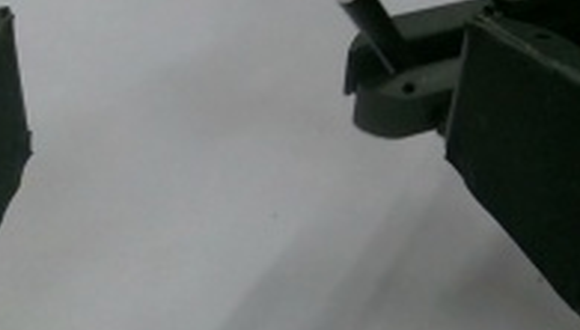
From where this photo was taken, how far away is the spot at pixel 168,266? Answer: Around 21.3 cm.
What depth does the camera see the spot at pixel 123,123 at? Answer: Around 23.6 cm.
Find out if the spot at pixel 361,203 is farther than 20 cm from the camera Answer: Yes.
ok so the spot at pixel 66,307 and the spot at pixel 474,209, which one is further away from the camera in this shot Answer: The spot at pixel 474,209.
